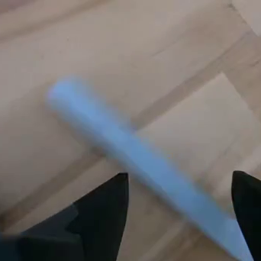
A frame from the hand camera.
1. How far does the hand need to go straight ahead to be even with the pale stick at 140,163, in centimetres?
About 0.8 cm, forward only.
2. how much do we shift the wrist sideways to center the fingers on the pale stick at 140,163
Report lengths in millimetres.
Should be 18 mm to the left.
